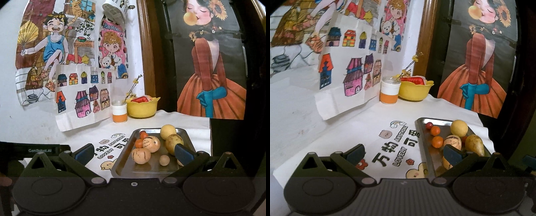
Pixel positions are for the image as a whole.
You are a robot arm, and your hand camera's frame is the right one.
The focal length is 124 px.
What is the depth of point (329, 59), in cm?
22.6
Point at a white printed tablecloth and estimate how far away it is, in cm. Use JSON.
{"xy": [373, 126], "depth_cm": 35.6}
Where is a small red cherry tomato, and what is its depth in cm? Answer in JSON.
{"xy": [429, 125], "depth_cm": 38.8}
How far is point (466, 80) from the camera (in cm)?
83.5
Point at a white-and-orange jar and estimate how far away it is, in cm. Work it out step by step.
Pixel: (389, 92)
Edge pixels: (388, 104), (391, 76)
Size in pixels = sqrt((391 - 388)^2 + (104 - 76)^2) = 28 px
Real size: about 11.9 cm
Distance from the camera = focal length * real size / size in pixels = 124 * 11.9 / 28 = 52.7 cm
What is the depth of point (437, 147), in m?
0.30
